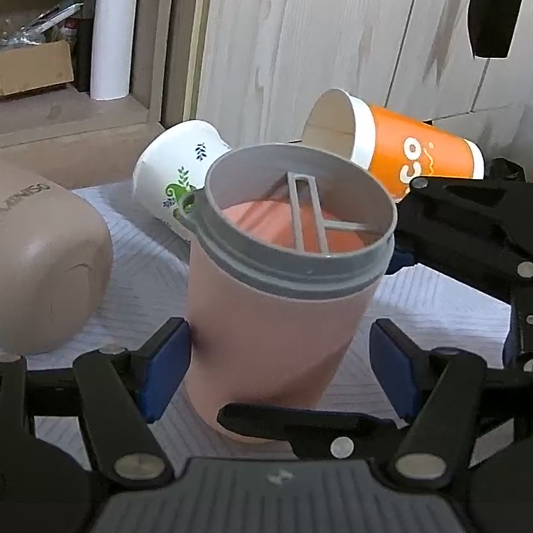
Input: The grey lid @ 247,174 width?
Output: roughly 5.8 centimeters
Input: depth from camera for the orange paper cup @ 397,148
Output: Somewhere near 32.4 centimeters.
